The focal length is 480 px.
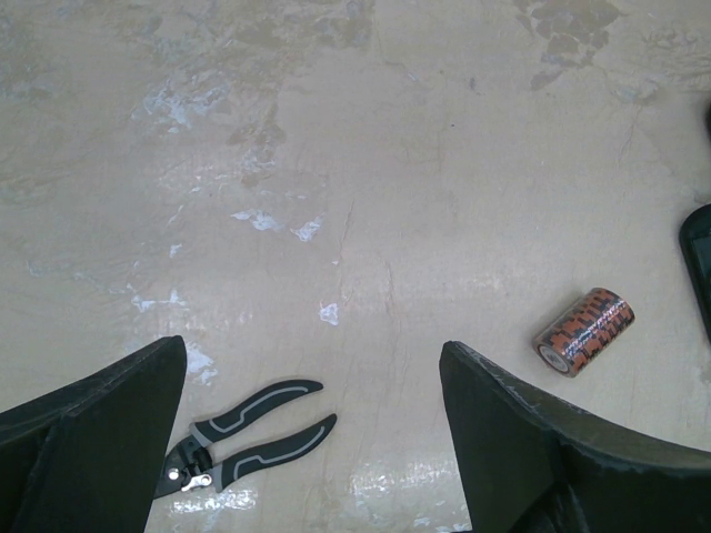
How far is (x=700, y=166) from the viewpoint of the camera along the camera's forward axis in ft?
1.441

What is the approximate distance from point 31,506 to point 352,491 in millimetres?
339

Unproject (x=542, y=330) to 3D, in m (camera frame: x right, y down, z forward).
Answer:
(0.156, 0.053, 0.406)

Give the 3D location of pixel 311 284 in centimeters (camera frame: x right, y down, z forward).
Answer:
(-3.6, 1.5, 38.7)

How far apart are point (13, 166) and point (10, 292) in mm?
101

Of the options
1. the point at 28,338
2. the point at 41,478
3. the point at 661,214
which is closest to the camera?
the point at 41,478

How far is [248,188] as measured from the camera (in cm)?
38.9

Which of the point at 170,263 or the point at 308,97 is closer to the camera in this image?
the point at 170,263

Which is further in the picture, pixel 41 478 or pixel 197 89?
pixel 197 89

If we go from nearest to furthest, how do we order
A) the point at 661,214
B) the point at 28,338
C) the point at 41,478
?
the point at 41,478
the point at 28,338
the point at 661,214

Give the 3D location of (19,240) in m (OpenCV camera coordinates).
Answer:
(-0.265, -0.021, 0.363)

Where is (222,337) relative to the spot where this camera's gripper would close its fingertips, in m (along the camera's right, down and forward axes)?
(-0.092, 0.031, 0.227)

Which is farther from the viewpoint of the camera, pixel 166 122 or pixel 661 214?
pixel 661 214

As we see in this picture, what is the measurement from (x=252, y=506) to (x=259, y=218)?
0.226 m

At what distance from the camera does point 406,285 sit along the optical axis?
1.300 feet

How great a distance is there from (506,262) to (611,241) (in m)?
0.097

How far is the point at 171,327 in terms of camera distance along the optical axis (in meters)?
0.371

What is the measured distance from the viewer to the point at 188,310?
1.225ft

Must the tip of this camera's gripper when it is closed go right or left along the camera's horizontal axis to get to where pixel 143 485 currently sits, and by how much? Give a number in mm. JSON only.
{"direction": "left", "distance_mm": 38}

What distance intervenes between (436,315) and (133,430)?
12.31 inches

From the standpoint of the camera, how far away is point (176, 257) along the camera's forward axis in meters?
0.376

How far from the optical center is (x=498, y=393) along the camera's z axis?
0.325 ft

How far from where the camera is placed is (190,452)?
1.161 feet

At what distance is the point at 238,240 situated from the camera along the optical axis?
384 millimetres

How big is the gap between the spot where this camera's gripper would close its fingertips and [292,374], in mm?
241

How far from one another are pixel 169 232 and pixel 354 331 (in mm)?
169

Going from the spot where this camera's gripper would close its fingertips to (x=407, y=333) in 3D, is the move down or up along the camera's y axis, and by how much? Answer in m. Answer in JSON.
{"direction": "down", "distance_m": 0.030}
